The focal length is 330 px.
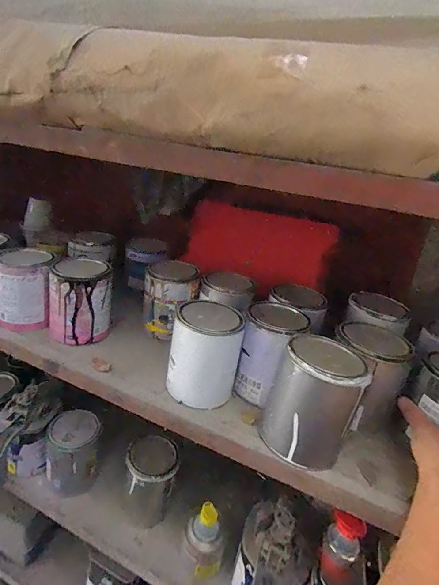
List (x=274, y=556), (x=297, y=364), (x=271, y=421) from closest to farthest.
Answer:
1. (x=297, y=364)
2. (x=271, y=421)
3. (x=274, y=556)

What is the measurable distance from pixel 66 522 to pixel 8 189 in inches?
29.80

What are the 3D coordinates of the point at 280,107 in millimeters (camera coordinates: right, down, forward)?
(53, -163, 283)

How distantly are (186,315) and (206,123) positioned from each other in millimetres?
272

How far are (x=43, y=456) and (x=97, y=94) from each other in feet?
2.348

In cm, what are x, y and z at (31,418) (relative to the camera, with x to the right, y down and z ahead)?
(-38.6, 25.5, 67.3)

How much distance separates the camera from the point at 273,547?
534 millimetres

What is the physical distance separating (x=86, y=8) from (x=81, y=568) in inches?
47.03

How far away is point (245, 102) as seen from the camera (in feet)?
0.950

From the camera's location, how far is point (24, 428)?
0.660 m

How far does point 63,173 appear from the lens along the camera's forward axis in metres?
0.770

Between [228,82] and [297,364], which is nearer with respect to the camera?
[228,82]

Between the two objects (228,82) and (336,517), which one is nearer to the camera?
(228,82)

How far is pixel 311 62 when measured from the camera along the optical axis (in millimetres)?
269

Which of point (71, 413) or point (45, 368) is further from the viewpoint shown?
point (71, 413)

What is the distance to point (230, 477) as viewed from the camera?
714 millimetres

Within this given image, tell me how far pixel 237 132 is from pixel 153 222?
0.622 meters

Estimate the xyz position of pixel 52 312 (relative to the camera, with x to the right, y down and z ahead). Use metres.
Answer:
(-0.298, 0.034, 0.577)

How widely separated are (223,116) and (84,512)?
0.792 meters

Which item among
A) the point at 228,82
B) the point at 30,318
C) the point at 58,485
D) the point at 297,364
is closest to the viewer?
the point at 228,82

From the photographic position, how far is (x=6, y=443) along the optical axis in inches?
25.13

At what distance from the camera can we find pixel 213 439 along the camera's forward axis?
47.2 centimetres

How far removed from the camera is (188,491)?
71.4 centimetres
